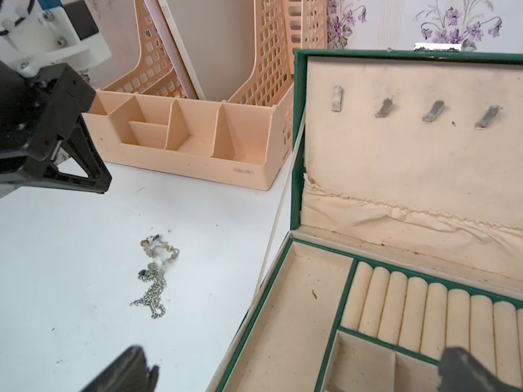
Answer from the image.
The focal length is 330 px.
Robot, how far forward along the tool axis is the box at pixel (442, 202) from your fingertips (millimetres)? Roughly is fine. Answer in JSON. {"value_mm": 189}
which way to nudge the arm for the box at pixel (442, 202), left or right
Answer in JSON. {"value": "right"}
